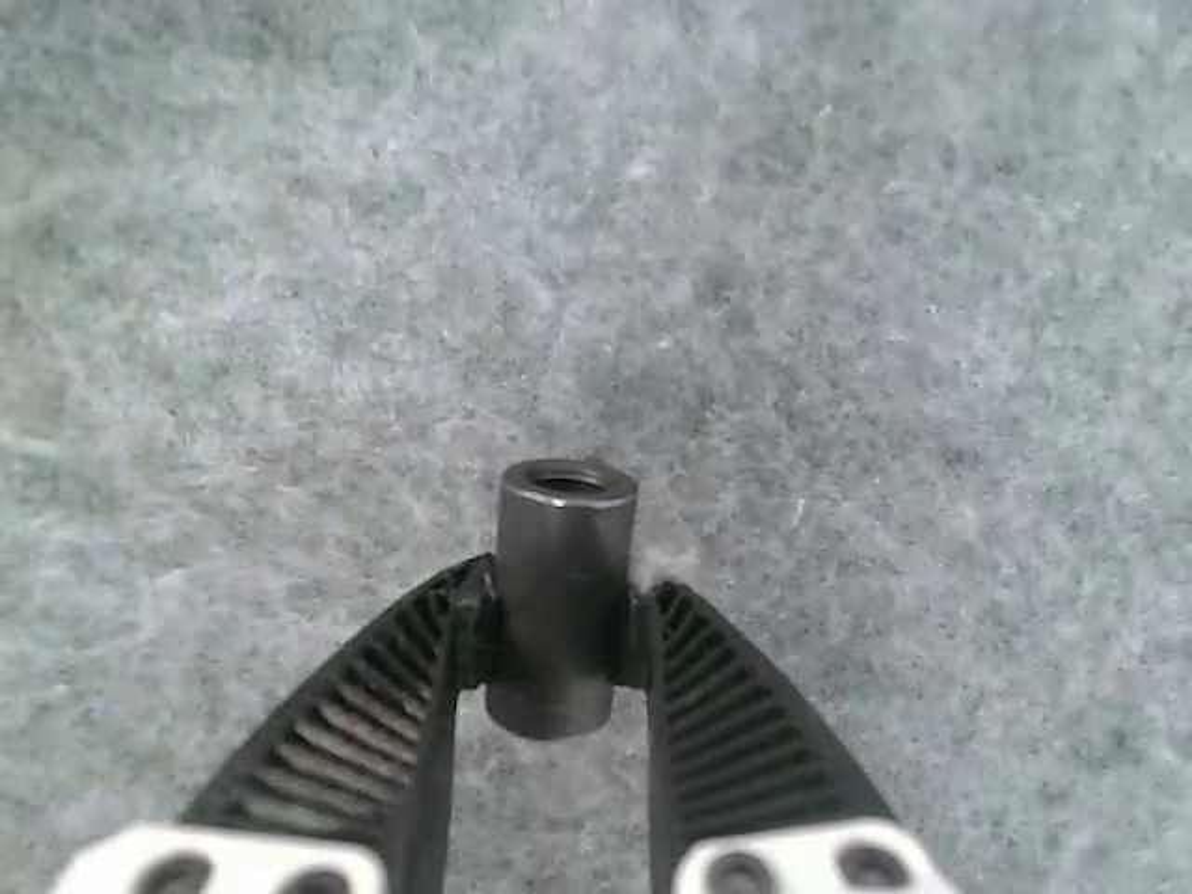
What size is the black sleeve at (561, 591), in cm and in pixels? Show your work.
Real span ≈ 4.2 cm
Endpoints: (553, 739), (569, 458)
Apparent span = √((569 − 553)² + (739 − 458)²) = 281 px
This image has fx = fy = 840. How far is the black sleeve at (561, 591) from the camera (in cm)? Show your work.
Depth = focal length × real span / apparent span = 840 × 4.2 / 281 = 12.6 cm
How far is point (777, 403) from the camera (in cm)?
14.9
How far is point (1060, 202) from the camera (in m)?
0.156
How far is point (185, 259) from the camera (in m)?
0.138
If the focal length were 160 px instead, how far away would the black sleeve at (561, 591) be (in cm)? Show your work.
Depth = focal length × real span / apparent span = 160 × 4.2 / 281 = 2.4 cm
